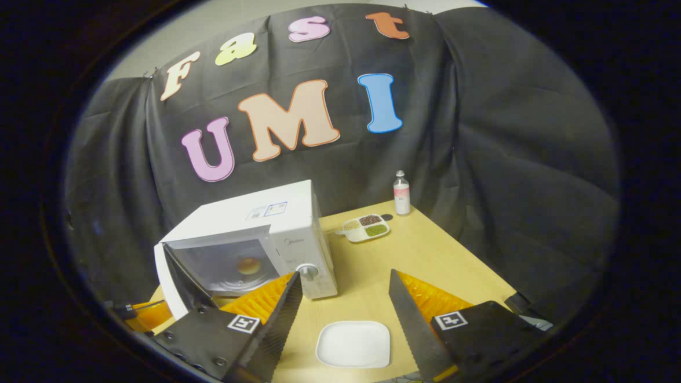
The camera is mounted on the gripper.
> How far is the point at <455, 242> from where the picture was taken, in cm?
Around 43.7 centimeters.
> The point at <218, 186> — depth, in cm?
Around 67.7 centimeters.
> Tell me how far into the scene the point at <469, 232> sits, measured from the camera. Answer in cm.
Around 78.8 centimeters.
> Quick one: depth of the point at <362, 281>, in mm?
Around 402 millimeters.
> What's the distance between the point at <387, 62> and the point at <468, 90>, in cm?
Around 38.8 centimeters.
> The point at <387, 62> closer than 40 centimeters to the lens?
No.
